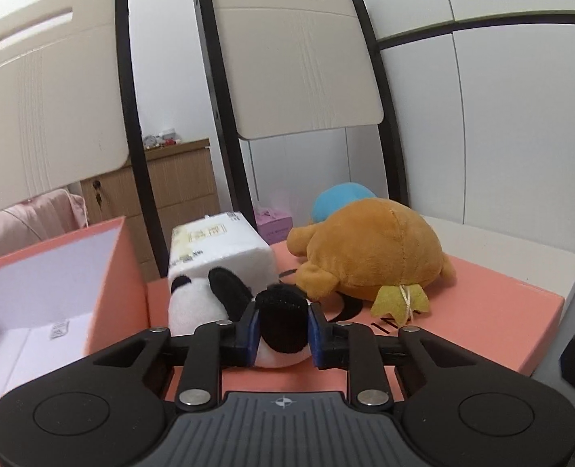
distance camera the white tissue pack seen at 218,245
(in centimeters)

24.3

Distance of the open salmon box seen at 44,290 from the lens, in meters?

0.308

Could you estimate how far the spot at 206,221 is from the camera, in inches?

12.8

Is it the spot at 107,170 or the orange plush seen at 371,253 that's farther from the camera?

spot at 107,170

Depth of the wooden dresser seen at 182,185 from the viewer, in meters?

0.842

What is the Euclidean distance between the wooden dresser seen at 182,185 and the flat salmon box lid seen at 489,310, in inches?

32.5

